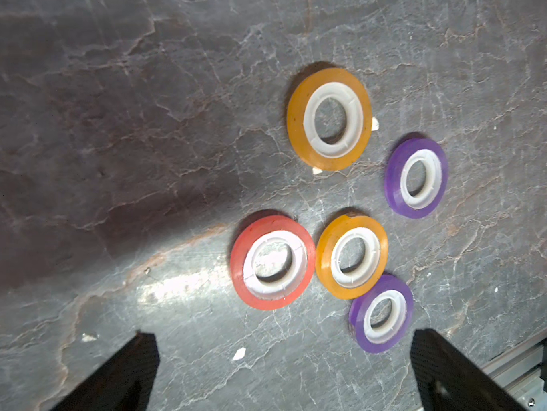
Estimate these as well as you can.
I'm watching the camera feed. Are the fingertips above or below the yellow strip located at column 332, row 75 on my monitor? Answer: below
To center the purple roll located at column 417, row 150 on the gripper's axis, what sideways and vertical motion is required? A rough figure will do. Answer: right by 9 cm; up by 3 cm
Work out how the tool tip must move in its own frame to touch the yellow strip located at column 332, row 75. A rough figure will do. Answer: right by 3 cm; up by 7 cm; forward by 10 cm
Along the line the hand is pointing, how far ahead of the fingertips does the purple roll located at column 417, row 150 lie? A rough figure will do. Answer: 11 cm
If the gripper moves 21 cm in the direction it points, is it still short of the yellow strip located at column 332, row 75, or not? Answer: no
